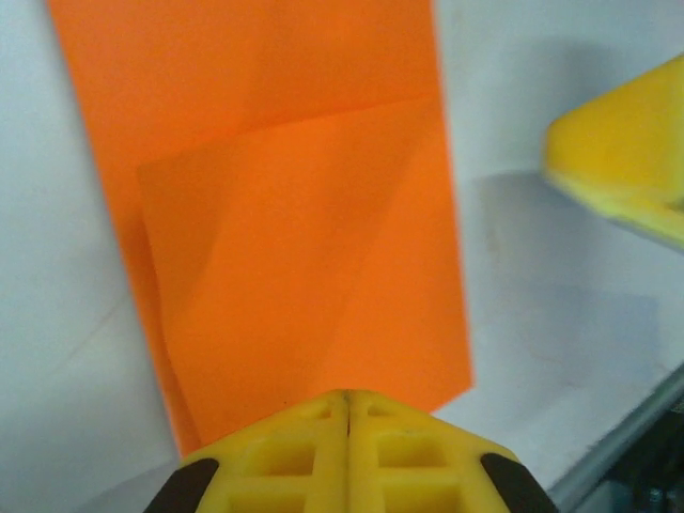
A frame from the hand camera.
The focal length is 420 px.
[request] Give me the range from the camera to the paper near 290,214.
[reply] 4.1 inches.
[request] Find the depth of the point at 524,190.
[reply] 6.3 inches.
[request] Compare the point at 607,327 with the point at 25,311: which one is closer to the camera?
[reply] The point at 25,311.
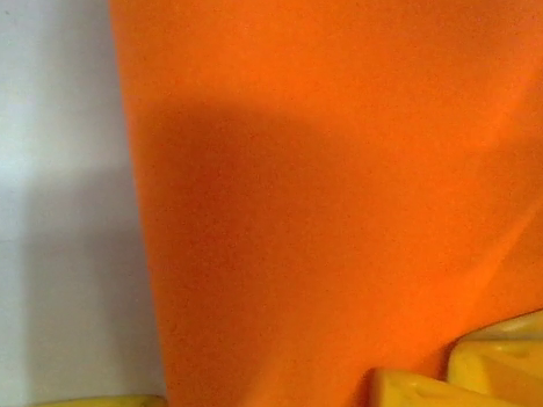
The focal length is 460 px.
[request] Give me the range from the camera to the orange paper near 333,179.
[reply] 3.1 inches.
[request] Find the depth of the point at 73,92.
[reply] 2.4 inches.
